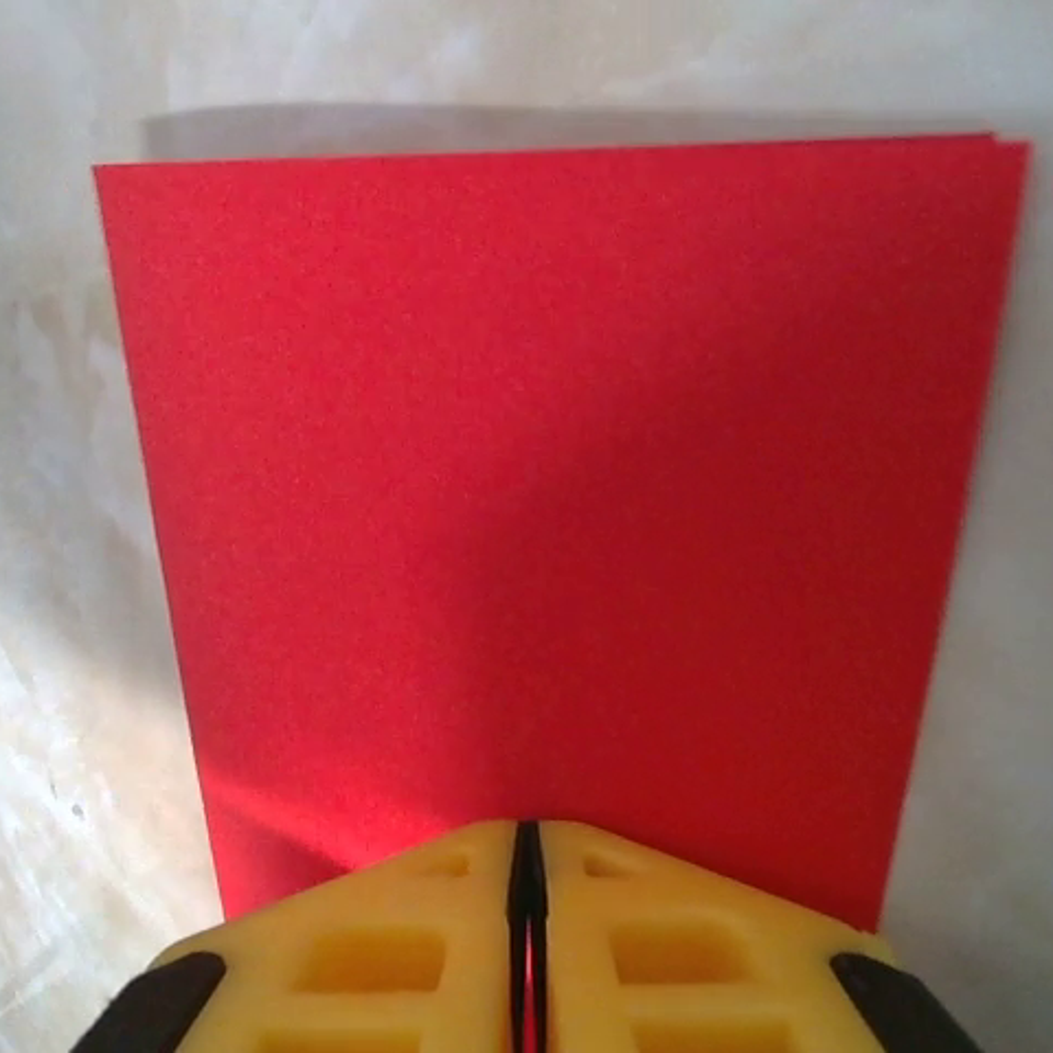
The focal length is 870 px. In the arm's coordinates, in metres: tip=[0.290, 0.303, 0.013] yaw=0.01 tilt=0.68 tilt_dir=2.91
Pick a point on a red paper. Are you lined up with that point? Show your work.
Red paper: at (560, 461)
Going straight down, the gripper lands at: (547, 847)
Gap right in the image: about 0.002 m
Gap up in the image: about 0.044 m
Image right, in the arm's axes = (cos(yaw), sin(yaw)) = (cos(0.01), sin(0.01)) = (1.000, 0.010)
Image up, in the arm's axes = (-sin(yaw), cos(yaw)) = (-0.010, 1.000)
Move = gap right * image right + gap up * image up = 0.002 * (1.000, 0.010) + 0.044 * (-0.010, 1.000) = (0.002, 0.044) m
Goal = tip + move = (0.290, 0.303) + (0.002, 0.044) = (0.292, 0.347) m
Distance to move = sqrt(0.002^2 + 0.044^2) = 0.044 m
Lined up (within 0.02 m)? 0.044 >= 0.02, so no
